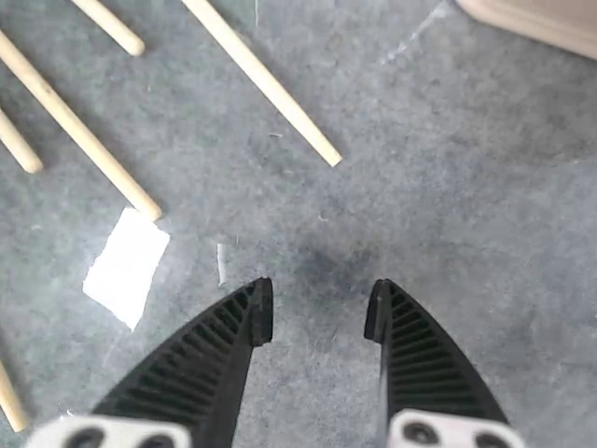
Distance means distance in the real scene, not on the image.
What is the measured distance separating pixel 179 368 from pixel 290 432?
0.088 metres

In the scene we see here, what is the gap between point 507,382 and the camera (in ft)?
0.486

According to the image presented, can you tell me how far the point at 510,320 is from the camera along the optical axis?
5.69 inches

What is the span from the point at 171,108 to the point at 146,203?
0.107 ft

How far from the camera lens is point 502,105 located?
133 mm

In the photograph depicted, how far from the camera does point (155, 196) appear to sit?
0.473 feet

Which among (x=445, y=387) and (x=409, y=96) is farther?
(x=409, y=96)

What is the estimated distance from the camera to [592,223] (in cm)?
13.7

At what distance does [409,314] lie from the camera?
10.7 cm

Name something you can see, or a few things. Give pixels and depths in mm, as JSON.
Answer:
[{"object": "small white scrap", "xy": [126, 266], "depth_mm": 149}]

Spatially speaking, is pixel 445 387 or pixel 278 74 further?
pixel 278 74

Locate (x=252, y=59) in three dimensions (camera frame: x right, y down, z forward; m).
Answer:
(-0.013, -0.050, 0.132)

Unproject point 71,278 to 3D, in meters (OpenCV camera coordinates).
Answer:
(-0.078, 0.021, 0.151)

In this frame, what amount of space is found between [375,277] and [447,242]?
26 mm

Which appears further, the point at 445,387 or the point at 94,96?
the point at 94,96

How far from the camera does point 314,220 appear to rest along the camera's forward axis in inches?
5.61

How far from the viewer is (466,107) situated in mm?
134

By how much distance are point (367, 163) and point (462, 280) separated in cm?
5.1
